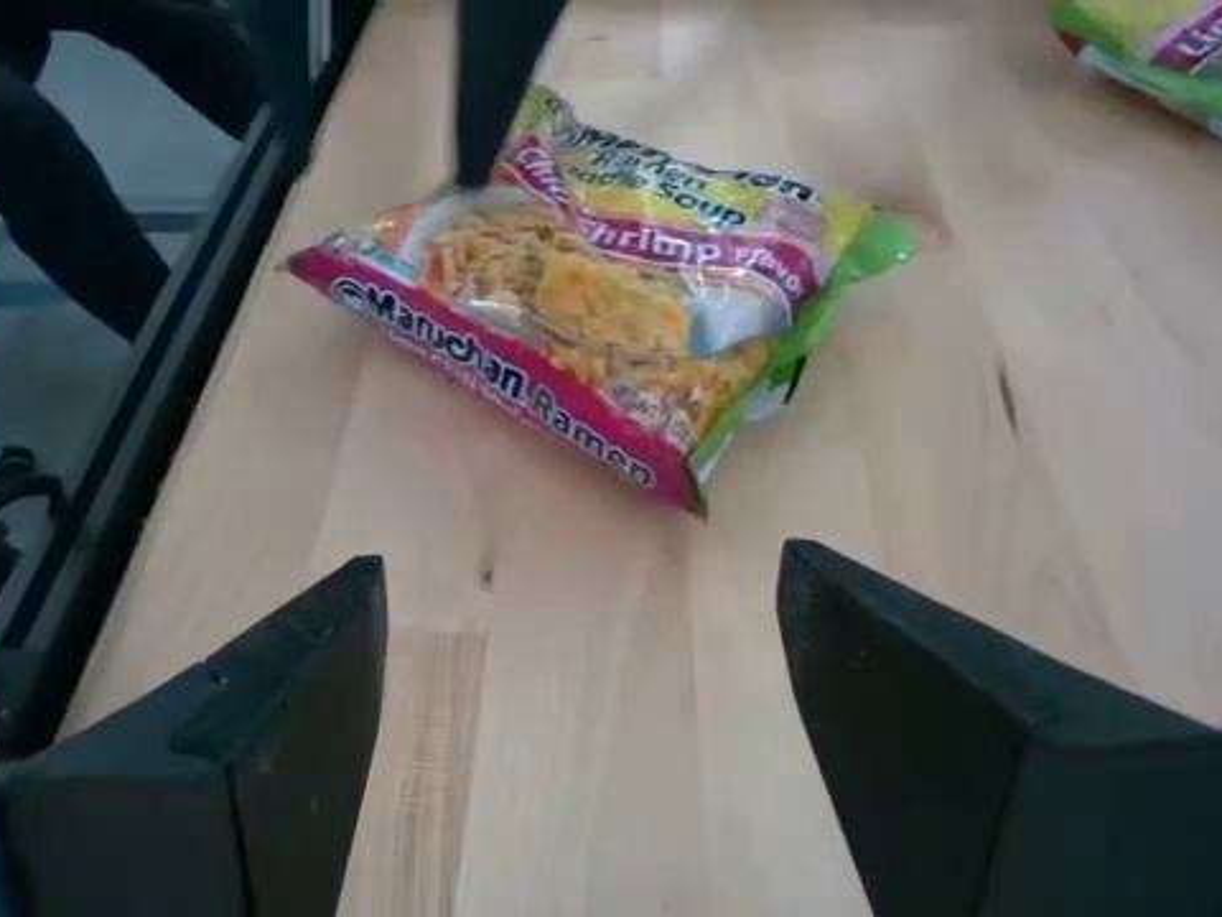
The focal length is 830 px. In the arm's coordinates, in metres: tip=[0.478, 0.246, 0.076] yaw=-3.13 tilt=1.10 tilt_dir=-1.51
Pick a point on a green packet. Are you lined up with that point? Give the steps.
Green packet: at (1210, 54)
Going straight down, the gripper lands at: (580, 804)
Gap right in the picture ≈ 0.233 m
Gap up in the picture ≈ 0.234 m
Picture right, in the arm's axes = (cos(yaw), sin(yaw)) = (cos(-3.13), sin(-3.13)) = (-1.000, -0.012)
Picture up, in the arm's axes = (-sin(yaw), cos(yaw)) = (0.012, -1.000)
Move = gap right * picture right + gap up * picture up = 0.233 * (-1.000, -0.012) + 0.234 * (0.012, -1.000) = (-0.230, -0.237) m
Goal = tip + move = (0.478, 0.246) + (-0.230, -0.237) = (0.248, 0.009) m
Length of the move = sqrt((-0.230)^2 + (-0.237)^2) = 0.330 m
Lined up (within 0.02 m)? 0.330 >= 0.02, so no
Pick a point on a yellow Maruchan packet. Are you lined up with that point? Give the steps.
Yellow Maruchan packet: at (609, 289)
Going straight down, the gripper lands at: (580, 804)
Gap right in the picture ≈ 0.015 m
Gap up in the picture ≈ 0.113 m
Picture right, in the arm's axes = (cos(yaw), sin(yaw)) = (cos(-3.13), sin(-3.13)) = (-1.000, -0.012)
Picture up, in the arm's axes = (-sin(yaw), cos(yaw)) = (0.012, -1.000)
Move = gap right * picture right + gap up * picture up = 0.015 * (-1.000, -0.012) + 0.113 * (0.012, -1.000) = (-0.014, -0.113) m
Goal = tip + move = (0.478, 0.246) + (-0.014, -0.113) = (0.464, 0.133) m
Length of the move = sqrt((-0.014)^2 + (-0.113)^2) = 0.114 m
Lined up (within 0.02 m)? 0.114 >= 0.02, so no
